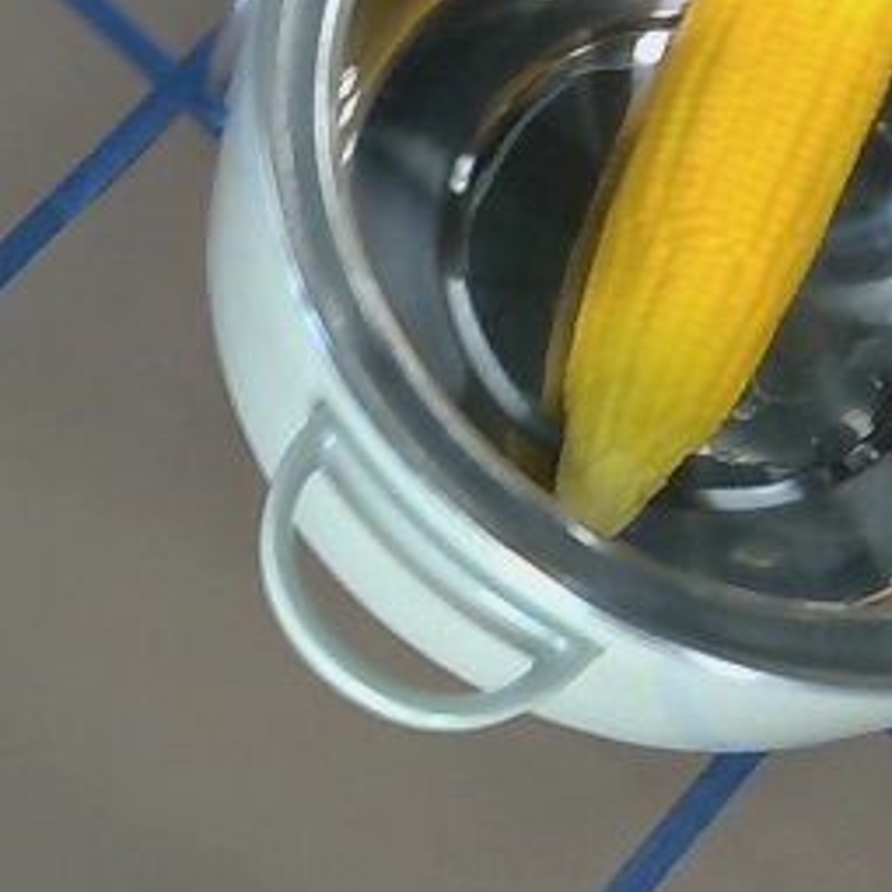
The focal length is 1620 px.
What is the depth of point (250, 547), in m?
0.438
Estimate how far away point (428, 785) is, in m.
0.427
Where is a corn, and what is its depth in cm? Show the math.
Position in the image: (750, 131)
Opposite edges: (626, 141), (824, 230)
Span in pixels = √((824 − 626)² + (230 − 141)²) = 217 px
Actual span ≈ 5.0 cm
Distance from the camera = focal length × actual span ÷ span in pixels = 1620 × 5.0 ÷ 217 = 37.3 cm
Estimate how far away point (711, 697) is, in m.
0.313
